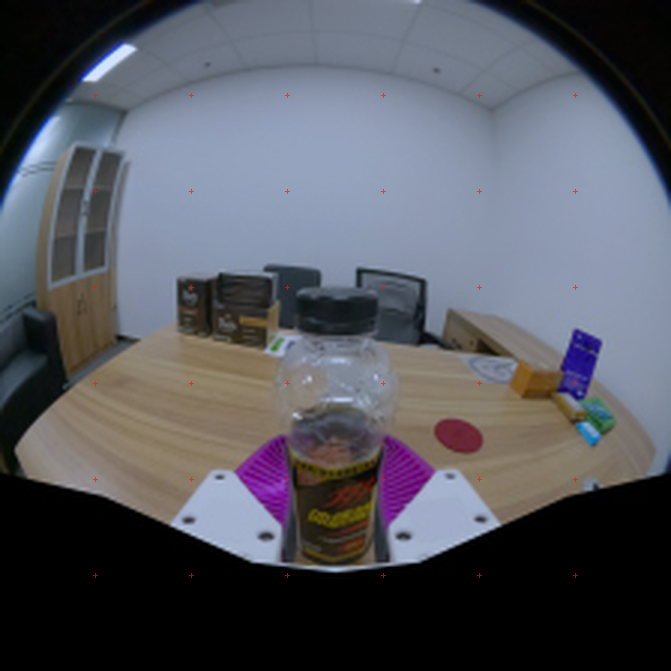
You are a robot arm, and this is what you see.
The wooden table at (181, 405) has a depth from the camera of 35 centimeters.
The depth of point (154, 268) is 174 centimeters.
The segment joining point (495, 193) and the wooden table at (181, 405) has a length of 225 centimeters.
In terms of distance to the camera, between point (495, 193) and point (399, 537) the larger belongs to point (495, 193).
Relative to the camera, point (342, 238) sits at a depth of 170 centimeters.
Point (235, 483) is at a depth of 8 centimeters.
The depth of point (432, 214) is 163 centimeters.
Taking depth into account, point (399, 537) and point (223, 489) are 7 centimeters apart.
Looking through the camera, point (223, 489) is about 8 centimeters away.
